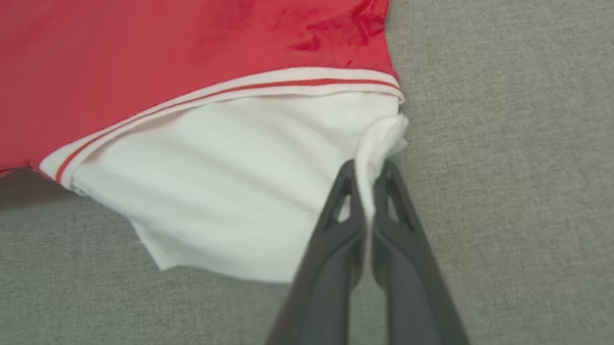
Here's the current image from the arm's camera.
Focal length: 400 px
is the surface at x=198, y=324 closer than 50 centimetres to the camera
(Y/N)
Y
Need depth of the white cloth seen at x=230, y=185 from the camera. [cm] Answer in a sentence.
The distance from the camera to the white cloth seen at x=230, y=185 is 16.0 centimetres.
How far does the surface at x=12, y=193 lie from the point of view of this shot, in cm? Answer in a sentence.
The surface at x=12, y=193 appears at a camera distance of 25.1 centimetres.
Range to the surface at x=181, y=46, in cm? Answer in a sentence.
From the lens, the surface at x=181, y=46 is about 23.3 centimetres away.
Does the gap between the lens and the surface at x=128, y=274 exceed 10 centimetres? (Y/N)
Y
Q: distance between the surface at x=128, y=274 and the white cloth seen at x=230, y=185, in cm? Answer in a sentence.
The direct distance between the surface at x=128, y=274 and the white cloth seen at x=230, y=185 works out to 9.1 centimetres.
